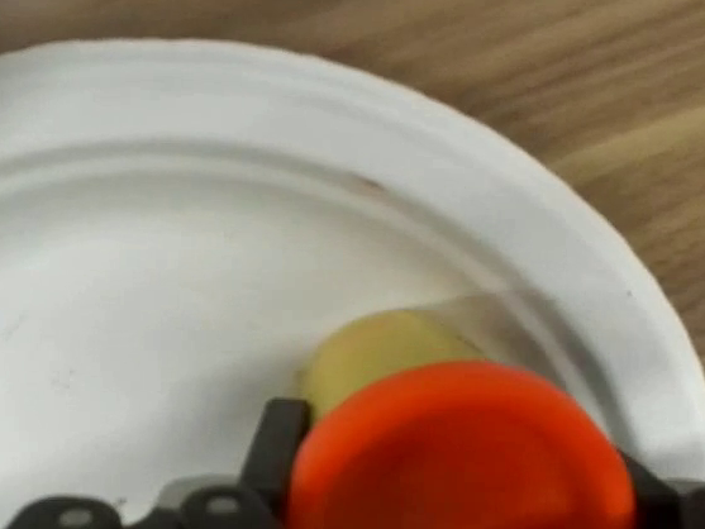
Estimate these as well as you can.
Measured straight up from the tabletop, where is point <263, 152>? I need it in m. 0.015m
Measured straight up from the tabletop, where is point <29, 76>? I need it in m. 0.018m
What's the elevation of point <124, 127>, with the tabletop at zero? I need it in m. 0.018m
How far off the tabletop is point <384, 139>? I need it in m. 0.015m
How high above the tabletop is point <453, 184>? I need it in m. 0.015m
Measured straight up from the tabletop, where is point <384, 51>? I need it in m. 0.000m
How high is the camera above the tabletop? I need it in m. 0.167m
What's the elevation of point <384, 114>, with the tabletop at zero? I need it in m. 0.016m
